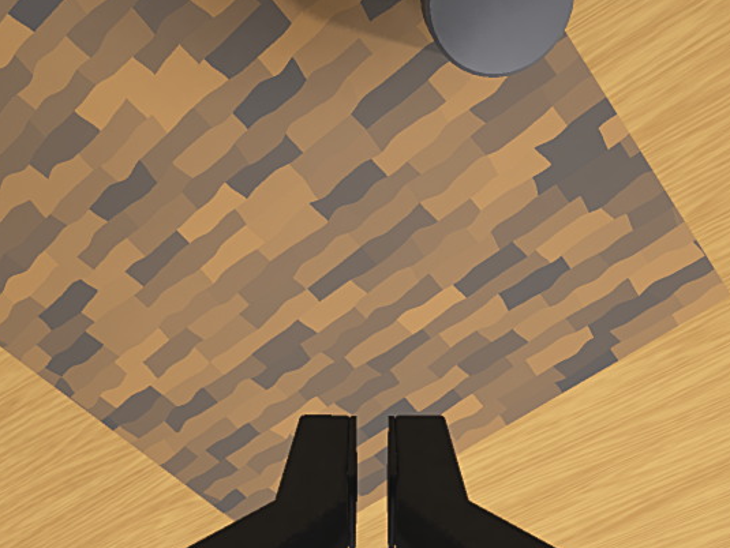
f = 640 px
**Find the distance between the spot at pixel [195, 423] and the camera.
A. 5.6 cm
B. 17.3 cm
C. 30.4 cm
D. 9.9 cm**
C

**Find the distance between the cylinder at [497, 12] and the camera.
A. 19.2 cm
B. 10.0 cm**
A

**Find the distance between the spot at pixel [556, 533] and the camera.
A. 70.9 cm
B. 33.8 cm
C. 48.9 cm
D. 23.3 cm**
B

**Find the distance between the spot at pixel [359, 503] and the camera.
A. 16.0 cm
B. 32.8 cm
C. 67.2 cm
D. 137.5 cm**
B

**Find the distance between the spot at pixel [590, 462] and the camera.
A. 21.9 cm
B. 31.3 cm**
B

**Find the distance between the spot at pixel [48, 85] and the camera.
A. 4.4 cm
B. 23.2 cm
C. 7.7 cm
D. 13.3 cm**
B

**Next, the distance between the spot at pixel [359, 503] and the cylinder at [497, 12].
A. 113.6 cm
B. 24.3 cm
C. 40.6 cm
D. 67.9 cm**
B

